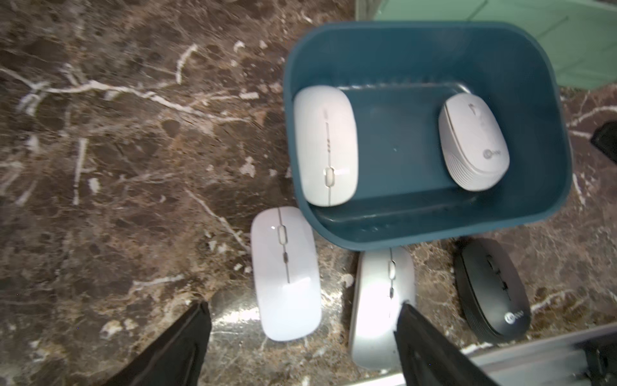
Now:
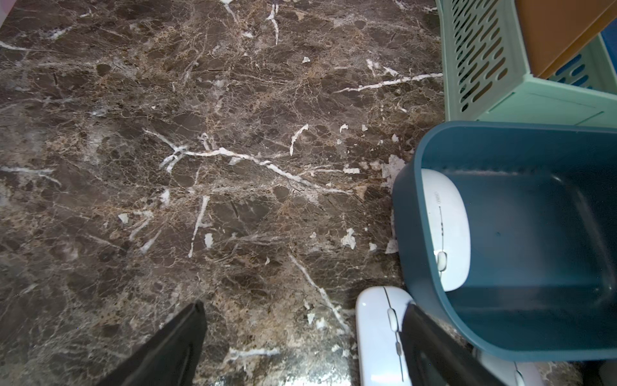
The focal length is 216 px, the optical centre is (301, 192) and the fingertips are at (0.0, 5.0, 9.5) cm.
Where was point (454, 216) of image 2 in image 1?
[343, 131]
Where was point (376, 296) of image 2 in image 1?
[269, 216]
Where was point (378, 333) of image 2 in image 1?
[267, 248]
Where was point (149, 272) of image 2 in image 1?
[32, 225]
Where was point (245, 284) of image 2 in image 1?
[142, 223]
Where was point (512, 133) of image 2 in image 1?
[396, 33]
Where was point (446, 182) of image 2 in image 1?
[339, 98]
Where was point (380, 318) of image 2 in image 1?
[270, 235]
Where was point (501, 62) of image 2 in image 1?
out of view
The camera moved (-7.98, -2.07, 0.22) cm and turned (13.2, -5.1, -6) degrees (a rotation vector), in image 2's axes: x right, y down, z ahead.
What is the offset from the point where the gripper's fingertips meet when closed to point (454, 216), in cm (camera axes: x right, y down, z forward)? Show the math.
Same point in image 1: (343, 131)
Lens distortion: small
Corrected for the turn = (343, 131) rotated by (-13.2, 5.1, 6) degrees = (365, 187)
Parallax in x = 365 − 454 = -89 px
Pixels from centre = 365 − 301 = 64 px
Depth = (focal length × move right − pixels from centre × move ahead) ÷ parallax = (216 × (-7.98) − 64 × 0.22) ÷ (-89) = (-1723.68 − 14.08) ÷ (-89) = -1737.76 ÷ (-89) = 19.5 cm
Right of the camera ≈ 13.9 cm
Down from the camera ≈ 2.0 cm
Offset = (right, down, depth) − fingertips = (13.9, 2.0, 19.5) − (0.0, 5.0, 9.5) = (13.9, -3.0, 10.0) cm
Would closing now pinch that exact spot? no
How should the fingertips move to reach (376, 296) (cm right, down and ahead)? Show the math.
Same point in image 1: (269, 216)
Lens distortion: small
Corrected for the turn = (269, 216) rotated by (-13.2, 5.1, 6) degrees = (282, 265)
Parallax in x = 282 − 376 = -94 px
Pixels from centre = 282 − 301 = -19 px
Depth = (focal length × move right − pixels from centre × move ahead) ÷ parallax = (216 × (-7.98) − (-19) × 0.22) ÷ (-94) = (-1723.68 − (-4.18)) ÷ (-94) = -1719.5 ÷ (-94) = 18.3 cm
Right of the camera ≈ 6.3 cm
Down from the camera ≈ 8.2 cm
Offset = (right, down, depth) − fingertips = (6.3, 8.2, 18.3) − (0.0, 5.0, 9.5) = (6.3, 3.2, 8.8) cm
Would closing now pinch that exact spot? no
